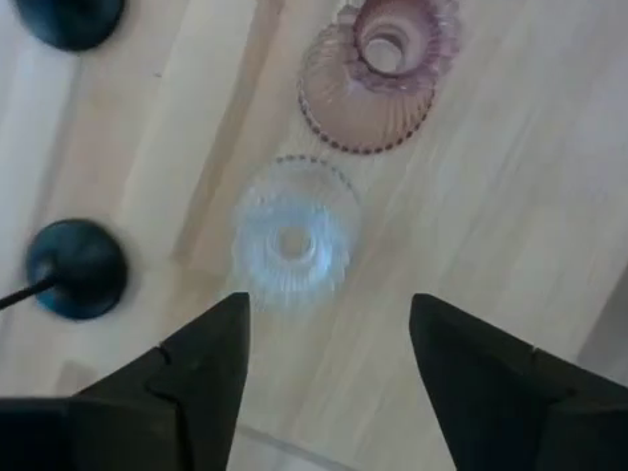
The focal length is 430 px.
Should you shift left or right to be lined up with the black thin-stemmed holder seen at (75, 264)?
Answer: left
How far ahead of your fingertips is the black thin-stemmed holder seen at (75, 264), counting only the way the gripper faces? Say it as you would aloud.
Answer: fifteen centimetres
